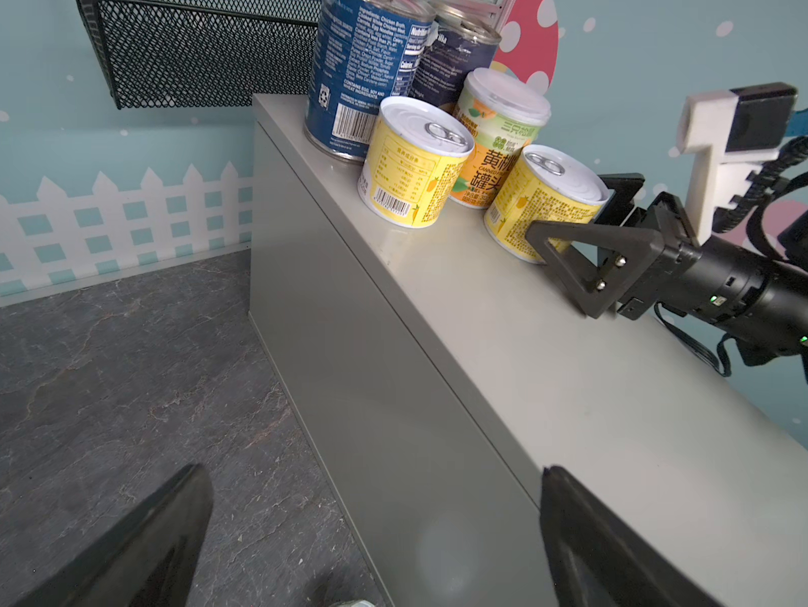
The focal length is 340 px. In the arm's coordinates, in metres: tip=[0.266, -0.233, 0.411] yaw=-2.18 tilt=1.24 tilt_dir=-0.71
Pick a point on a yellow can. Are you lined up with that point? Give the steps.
Yellow can: pixel (421, 146)
Where the gripper would land if lowered straight down: (271, 602)
Error right in the picture ≈ 0.034 m
Error up in the picture ≈ 0.194 m
Picture right, in the arm's axes = (cos(yaw), sin(yaw)) = (cos(-2.18), sin(-2.18)) = (-0.572, -0.820)
Picture up, in the arm's axes = (-sin(yaw), cos(yaw)) = (0.820, -0.572)
Move = error right × picture right + error up × picture up = 0.034 × (-0.572, -0.820) + 0.194 × (0.820, -0.572) = (0.140, -0.139) m
New position = tip + move = (0.266, -0.233) + (0.140, -0.139) = (0.406, -0.372) m
Length of the move = √(0.140² + (-0.139)²) = 0.197 m
Lined up (within 0.02 m)? 0.197 ≥ 0.02, so no
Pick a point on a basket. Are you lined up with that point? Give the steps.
Basket: pixel (182, 53)
Where the gripper would land if lowered straight down: (271, 602)
Error right in the picture ≈ -0.163 m
Error up in the picture ≈ 0.321 m
Picture right, in the arm's axes = (cos(yaw), sin(yaw)) = (cos(-2.18), sin(-2.18)) = (-0.572, -0.820)
Picture up, in the arm's axes = (-sin(yaw), cos(yaw)) = (0.820, -0.572)
Move = error right × picture right + error up × picture up = -0.163 × (-0.572, -0.820) + 0.321 × (0.820, -0.572) = (0.356, -0.050) m
New position = tip + move = (0.266, -0.233) + (0.356, -0.050) = (0.622, -0.283) m
Length of the move = √(0.356² + (-0.050)²) = 0.359 m
Lined up (within 0.02 m)? 0.359 ≥ 0.02, so no
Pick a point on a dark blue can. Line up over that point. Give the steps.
Dark blue can: pixel (371, 40)
Where the gripper would land if lowered straight down: (271, 602)
Error right in the picture ≈ -0.010 m (measured in the arm's xy plane; from this camera angle, the point appears right of the landing spot)
Error up in the picture ≈ 0.258 m
Picture right, in the arm's axes = (cos(yaw), sin(yaw)) = (cos(-2.18), sin(-2.18)) = (-0.572, -0.820)
Picture up, in the arm's axes = (-sin(yaw), cos(yaw)) = (0.820, -0.572)
Move = error right × picture right + error up × picture up = -0.010 × (-0.572, -0.820) + 0.258 × (0.820, -0.572) = (0.217, -0.139) m
New position = tip + move = (0.266, -0.233) + (0.217, -0.139) = (0.483, -0.372) m
Length of the move = √(0.217² + (-0.139)²) = 0.258 m
Lined up before moving (within 0.02 m)? 0.258 ≥ 0.02, so no
